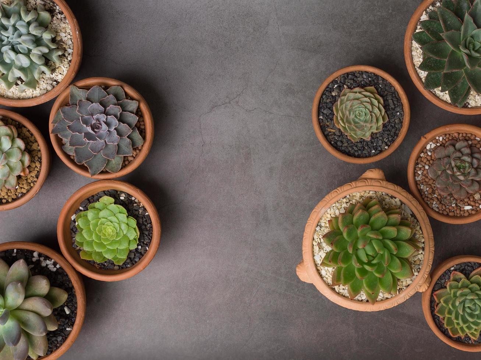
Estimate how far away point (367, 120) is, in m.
0.64
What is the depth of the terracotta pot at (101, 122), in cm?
62.9
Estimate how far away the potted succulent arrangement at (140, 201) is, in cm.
63.4
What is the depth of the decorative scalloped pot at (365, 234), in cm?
61.1
